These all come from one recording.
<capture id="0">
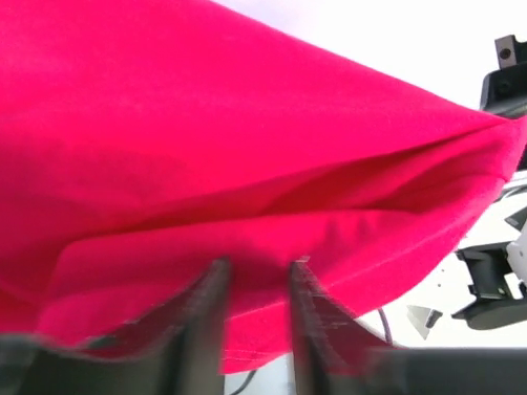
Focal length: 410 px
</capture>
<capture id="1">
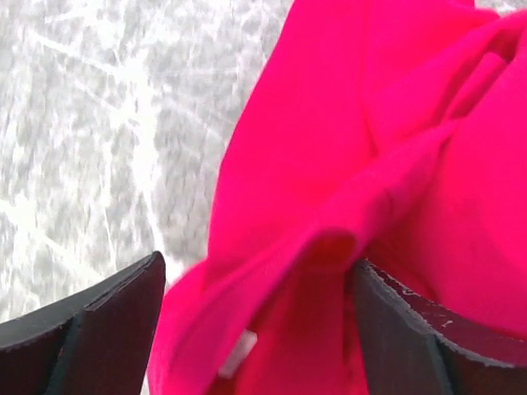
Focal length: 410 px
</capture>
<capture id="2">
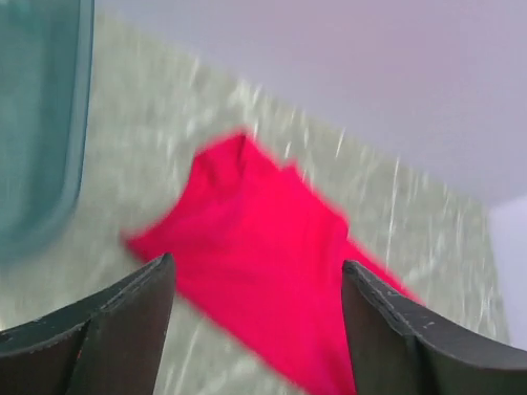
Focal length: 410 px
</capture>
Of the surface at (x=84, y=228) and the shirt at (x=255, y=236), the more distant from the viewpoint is the shirt at (x=255, y=236).
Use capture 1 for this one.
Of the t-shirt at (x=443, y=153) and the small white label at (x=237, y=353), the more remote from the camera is the small white label.
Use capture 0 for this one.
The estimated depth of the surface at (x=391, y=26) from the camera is 22.5 in.
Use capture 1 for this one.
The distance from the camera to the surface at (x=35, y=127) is 11.2 in.
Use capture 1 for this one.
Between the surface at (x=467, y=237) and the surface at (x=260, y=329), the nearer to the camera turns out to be the surface at (x=467, y=237).
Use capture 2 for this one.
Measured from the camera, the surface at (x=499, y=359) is 2.4 in away.
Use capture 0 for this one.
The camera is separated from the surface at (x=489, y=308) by 18.4 in.
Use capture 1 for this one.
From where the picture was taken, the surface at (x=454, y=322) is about 3.4 in away.
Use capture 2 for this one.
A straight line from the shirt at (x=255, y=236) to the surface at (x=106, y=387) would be 17.1 in long.
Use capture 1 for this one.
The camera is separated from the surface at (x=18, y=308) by 9.9 in.
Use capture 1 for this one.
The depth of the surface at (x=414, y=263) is 6.0 in.
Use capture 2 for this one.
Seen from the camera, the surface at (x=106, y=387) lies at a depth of 3.5 in.
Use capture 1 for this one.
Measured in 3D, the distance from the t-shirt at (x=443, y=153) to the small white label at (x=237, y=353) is 4.6 in.
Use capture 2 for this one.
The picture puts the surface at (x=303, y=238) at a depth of 22.6 in.
